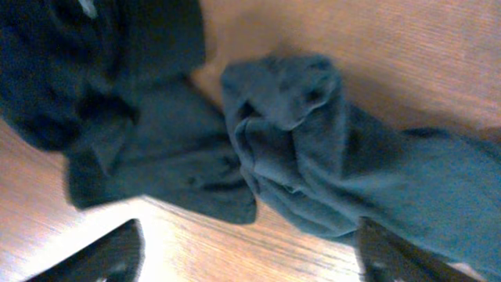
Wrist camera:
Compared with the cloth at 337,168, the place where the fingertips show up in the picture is lower.
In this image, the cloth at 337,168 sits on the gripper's right.
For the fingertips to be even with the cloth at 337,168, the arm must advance 6.9 centimetres.
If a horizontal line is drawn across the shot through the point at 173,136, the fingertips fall below it.
